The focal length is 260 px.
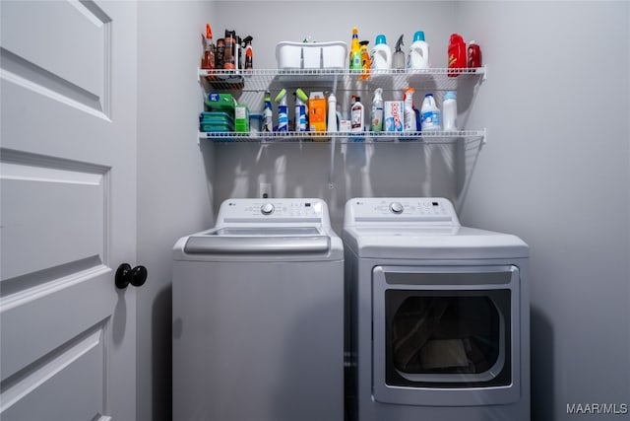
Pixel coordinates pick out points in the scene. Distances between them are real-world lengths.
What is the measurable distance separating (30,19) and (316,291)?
1022 mm

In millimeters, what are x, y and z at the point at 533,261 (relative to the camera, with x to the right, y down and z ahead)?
(976, 229, 1155)

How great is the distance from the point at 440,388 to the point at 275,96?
1827mm

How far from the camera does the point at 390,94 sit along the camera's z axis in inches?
70.3

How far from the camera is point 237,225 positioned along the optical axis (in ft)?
4.91

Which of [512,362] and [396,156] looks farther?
[396,156]

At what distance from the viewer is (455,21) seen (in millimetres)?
1791

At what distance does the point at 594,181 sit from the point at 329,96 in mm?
1342

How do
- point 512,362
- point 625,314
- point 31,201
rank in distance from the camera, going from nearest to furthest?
1. point 31,201
2. point 625,314
3. point 512,362

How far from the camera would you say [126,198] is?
2.66 feet

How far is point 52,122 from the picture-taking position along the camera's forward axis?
56 centimetres

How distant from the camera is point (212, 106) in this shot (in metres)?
1.59

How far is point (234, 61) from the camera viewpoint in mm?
1544

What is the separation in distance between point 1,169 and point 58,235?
0.17 metres

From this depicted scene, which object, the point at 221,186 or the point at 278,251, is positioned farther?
the point at 221,186

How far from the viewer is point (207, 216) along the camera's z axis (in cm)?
166

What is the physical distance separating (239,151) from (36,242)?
135 centimetres

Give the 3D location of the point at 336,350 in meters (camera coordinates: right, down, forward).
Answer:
(0.08, 0.55, 1.01)

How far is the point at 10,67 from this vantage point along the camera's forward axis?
487 mm

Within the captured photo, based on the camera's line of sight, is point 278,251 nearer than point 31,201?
No

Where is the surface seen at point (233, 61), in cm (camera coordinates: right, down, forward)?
(-49, -89, 154)

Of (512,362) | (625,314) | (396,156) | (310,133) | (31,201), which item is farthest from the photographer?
(396,156)

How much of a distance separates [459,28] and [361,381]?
87.3 inches
